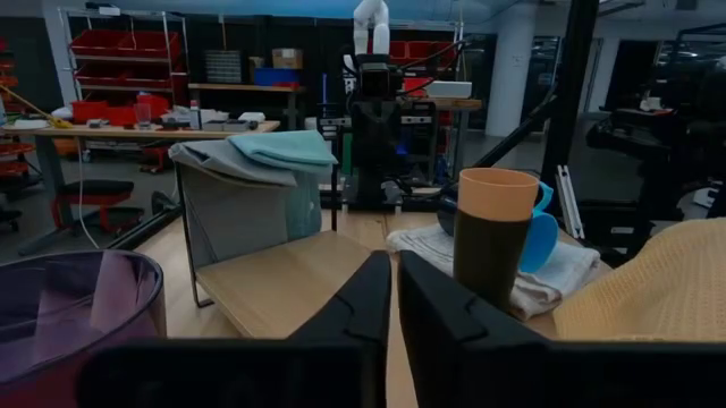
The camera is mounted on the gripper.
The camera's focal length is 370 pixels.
Q: A caption banner slides in from one edge of the photo. From which edge, top or bottom, must it come to cover the blue mug @ [542, 234] before the dark translucent purple plastic cup @ [107, 300]?
A: top
Q: If the photo were rotated 180 degrees, which side would the dark translucent purple plastic cup @ [107, 300] end up on, right or left?
A: right
Q: Would a hand coming straight in from the right edge of the frame pass the blue mug @ [542, 234]'s horizontal position before reaching the dark translucent purple plastic cup @ [107, 300]'s?
A: yes
Q: Answer false or true: in the wrist camera view, the gripper is to the right of the blue mug @ [542, 234].
A: false
Q: With only the camera's flash lighting them and equally reflective surfaces, which should I tell someone will look dimmer, the dark translucent purple plastic cup @ [107, 300] or the blue mug @ [542, 234]?
A: the blue mug
Q: If the blue mug @ [542, 234] were put where the dark translucent purple plastic cup @ [107, 300] is and the dark translucent purple plastic cup @ [107, 300] where the blue mug @ [542, 234] is, would the dark translucent purple plastic cup @ [107, 300] be moving toward the camera?
A: no
